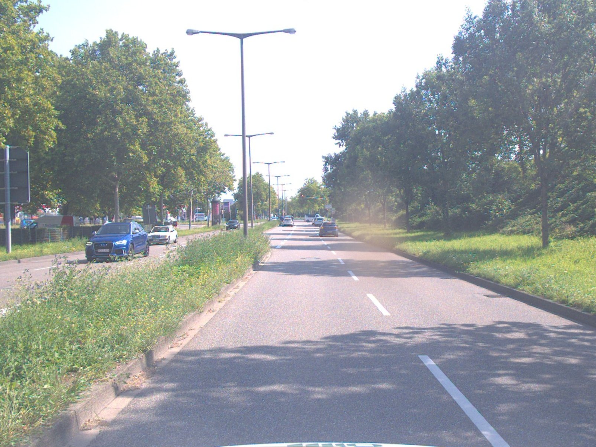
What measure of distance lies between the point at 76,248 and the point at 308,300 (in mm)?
25279

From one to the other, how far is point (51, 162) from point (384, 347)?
3929 centimetres

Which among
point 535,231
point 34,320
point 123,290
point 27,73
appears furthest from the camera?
point 535,231

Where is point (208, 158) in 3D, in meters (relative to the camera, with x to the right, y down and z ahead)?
(-9.10, -6.27, 61.07)

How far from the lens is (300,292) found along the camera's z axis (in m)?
12.9

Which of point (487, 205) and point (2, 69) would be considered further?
point (487, 205)

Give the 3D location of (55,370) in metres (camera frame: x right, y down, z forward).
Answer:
(-1.99, 1.15, 4.95)

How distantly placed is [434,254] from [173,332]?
1561 cm

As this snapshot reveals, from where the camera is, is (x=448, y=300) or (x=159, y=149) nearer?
(x=448, y=300)

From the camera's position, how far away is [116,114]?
4637 cm

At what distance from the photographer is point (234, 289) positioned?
13149mm

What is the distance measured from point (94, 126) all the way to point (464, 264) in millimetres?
33735

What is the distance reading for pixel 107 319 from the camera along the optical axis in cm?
732

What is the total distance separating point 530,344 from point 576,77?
616 inches

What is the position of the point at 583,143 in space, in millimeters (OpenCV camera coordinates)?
(9151, -2444, 19151)

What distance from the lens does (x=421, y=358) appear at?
6688 millimetres

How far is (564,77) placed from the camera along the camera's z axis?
22248 mm

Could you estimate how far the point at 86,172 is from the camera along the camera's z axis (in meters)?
43.3

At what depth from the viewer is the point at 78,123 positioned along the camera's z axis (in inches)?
1776

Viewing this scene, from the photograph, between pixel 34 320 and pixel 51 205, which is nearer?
pixel 34 320

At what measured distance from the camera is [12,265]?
24.4 m

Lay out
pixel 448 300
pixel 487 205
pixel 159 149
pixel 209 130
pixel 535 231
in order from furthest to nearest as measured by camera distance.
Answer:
pixel 209 130 → pixel 159 149 → pixel 487 205 → pixel 535 231 → pixel 448 300

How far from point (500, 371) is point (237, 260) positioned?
35.9 feet
